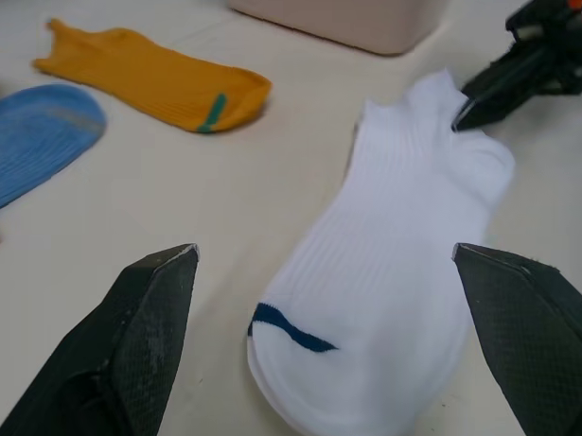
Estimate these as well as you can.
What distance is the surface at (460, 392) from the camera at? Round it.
5 inches.
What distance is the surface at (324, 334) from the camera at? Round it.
6 inches.
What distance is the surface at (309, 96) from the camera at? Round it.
11 inches.
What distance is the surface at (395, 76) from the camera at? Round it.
12 inches.
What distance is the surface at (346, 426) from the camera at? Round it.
5 inches.
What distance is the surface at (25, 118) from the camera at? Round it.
9 inches.
